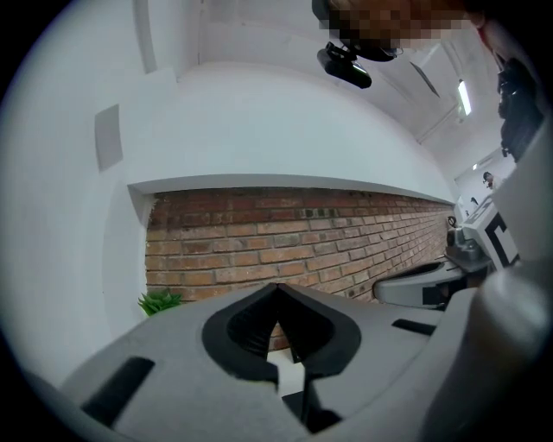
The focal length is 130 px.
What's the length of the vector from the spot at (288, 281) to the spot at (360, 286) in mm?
389 mm

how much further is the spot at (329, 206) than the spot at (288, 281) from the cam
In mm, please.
163 mm

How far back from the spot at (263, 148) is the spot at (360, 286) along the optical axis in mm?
74 mm

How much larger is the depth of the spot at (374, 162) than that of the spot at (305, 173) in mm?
155 mm

